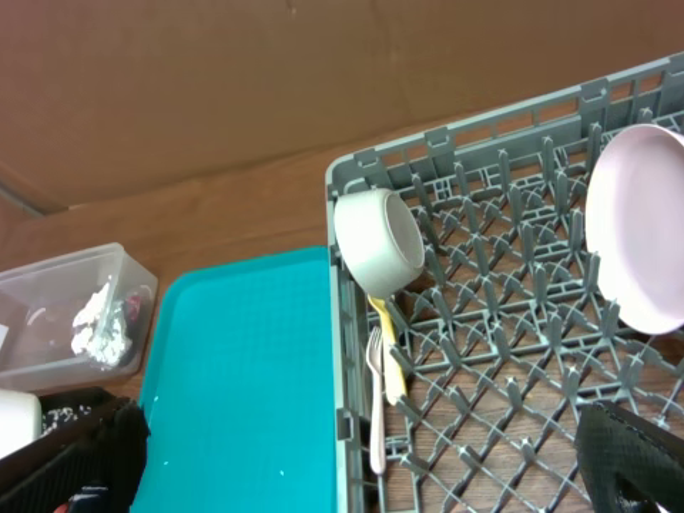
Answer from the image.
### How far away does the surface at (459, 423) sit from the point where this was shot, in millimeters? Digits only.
482

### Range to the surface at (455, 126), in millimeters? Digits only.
572

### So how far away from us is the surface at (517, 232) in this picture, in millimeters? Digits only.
571

